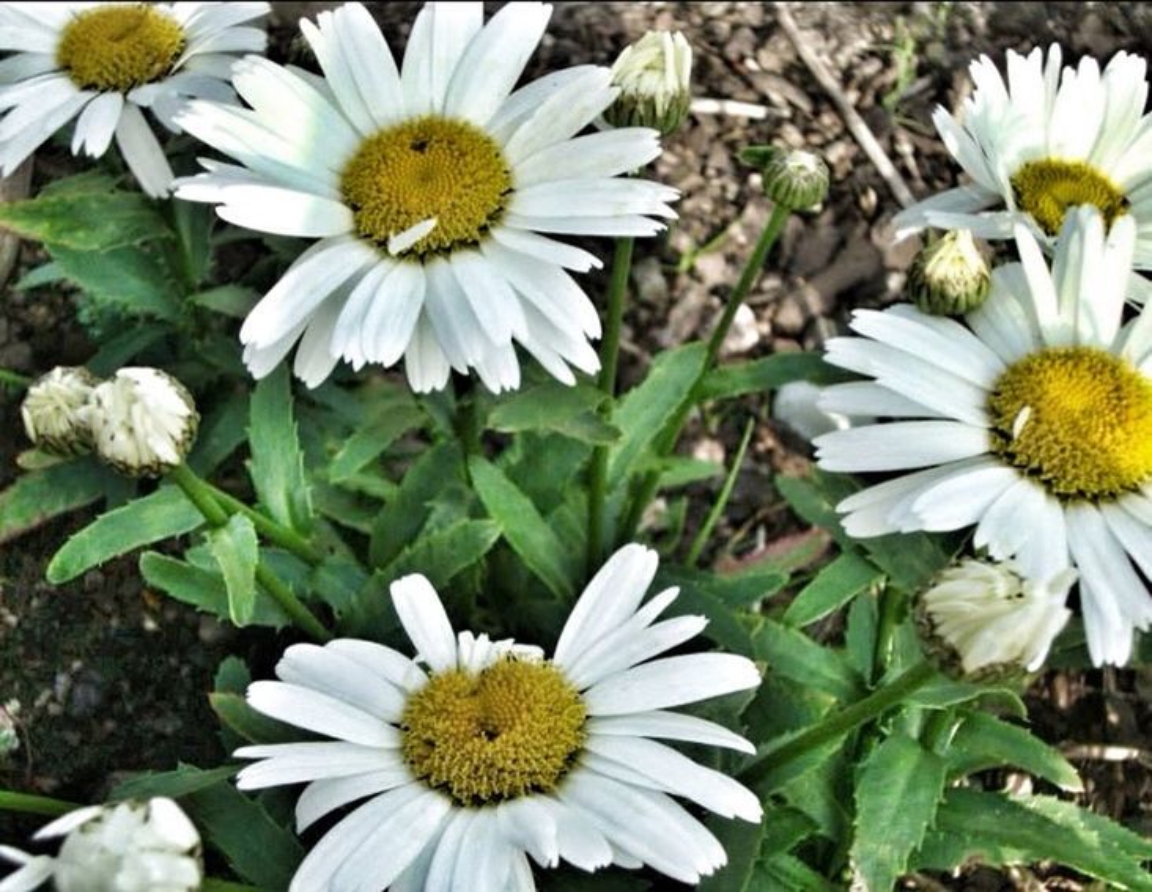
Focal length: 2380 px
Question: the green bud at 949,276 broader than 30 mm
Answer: no

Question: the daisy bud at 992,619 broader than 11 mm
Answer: yes

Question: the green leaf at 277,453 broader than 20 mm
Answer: no

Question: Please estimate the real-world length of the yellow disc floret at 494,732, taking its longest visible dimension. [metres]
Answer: About 0.03 m, I think.

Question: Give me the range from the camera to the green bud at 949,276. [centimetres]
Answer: The depth is 37 cm.

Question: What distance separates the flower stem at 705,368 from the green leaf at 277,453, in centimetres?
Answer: Somewhere around 8 cm.

